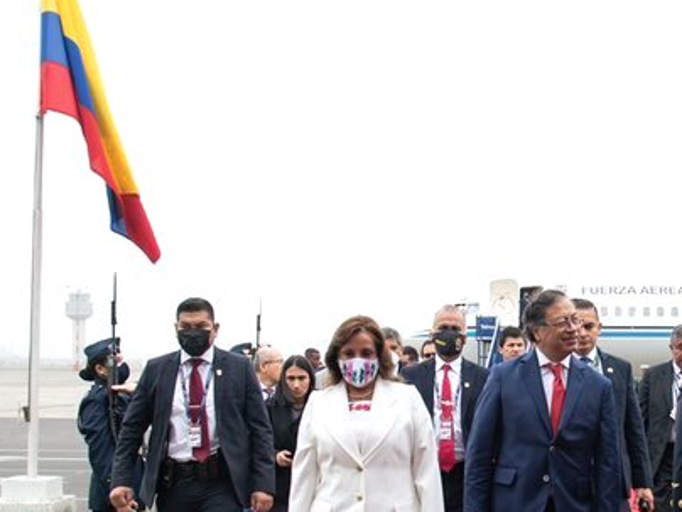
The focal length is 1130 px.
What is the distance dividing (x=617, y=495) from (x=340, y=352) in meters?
1.46

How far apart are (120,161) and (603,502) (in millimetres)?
8309

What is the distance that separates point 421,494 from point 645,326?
2499cm

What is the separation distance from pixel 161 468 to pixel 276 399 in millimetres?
2134

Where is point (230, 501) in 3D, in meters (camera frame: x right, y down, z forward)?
(-0.59, 1.34, 6.26)

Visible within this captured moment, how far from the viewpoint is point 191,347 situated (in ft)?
21.2

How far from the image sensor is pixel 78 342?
47.5 m

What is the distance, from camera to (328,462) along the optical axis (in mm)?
5131

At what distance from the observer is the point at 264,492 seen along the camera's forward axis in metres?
6.28

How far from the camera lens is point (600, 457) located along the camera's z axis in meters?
5.16

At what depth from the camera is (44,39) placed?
1218cm

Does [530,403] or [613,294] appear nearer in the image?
[530,403]

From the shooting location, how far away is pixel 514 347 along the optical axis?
8.74 meters

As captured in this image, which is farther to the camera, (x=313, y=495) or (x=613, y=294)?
(x=613, y=294)

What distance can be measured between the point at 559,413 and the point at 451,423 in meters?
2.45

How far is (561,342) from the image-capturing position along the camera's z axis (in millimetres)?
5268

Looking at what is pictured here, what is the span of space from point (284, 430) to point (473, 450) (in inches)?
125

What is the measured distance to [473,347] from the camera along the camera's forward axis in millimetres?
29805

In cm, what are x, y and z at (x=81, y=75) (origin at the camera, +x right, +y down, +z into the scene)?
(-260, -183, 1235)

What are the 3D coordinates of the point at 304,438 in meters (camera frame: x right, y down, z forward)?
(-0.16, 0.84, 5.24)
